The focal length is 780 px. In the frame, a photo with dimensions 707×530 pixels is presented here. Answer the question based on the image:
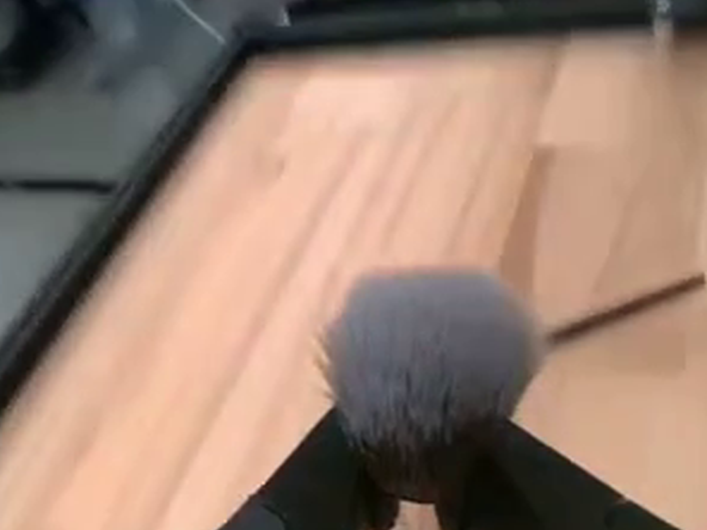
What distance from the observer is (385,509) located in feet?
0.308

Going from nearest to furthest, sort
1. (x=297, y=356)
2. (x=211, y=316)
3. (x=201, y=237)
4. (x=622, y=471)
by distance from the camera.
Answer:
(x=622, y=471) → (x=297, y=356) → (x=211, y=316) → (x=201, y=237)

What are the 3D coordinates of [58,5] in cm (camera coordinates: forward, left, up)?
(297.0, 111.8, 97.9)

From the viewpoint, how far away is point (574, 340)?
349 mm

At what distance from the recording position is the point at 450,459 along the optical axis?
91 millimetres

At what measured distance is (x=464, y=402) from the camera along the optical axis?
0.300 feet

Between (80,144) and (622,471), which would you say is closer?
(622,471)

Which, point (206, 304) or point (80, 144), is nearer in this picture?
point (206, 304)

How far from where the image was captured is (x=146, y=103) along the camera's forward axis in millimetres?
2498

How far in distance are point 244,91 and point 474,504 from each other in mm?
534

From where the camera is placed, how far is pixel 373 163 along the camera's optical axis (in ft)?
1.584

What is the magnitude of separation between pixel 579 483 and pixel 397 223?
364 millimetres

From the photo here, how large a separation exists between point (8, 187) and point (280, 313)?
221.4cm

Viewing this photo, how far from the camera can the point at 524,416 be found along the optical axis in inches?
12.91

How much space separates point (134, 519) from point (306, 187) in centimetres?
22.7

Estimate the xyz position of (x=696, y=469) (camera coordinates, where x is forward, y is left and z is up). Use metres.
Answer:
(0.291, -0.131, -0.078)

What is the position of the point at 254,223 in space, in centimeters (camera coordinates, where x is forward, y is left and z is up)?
(47.6, 6.1, 2.5)

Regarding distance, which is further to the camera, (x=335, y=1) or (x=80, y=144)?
(x=80, y=144)

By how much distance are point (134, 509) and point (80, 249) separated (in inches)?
7.70

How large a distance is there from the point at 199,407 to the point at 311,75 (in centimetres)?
29.0

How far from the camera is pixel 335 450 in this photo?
87 mm

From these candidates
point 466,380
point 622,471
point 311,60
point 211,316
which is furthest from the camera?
point 311,60

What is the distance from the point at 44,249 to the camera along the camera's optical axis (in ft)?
6.869
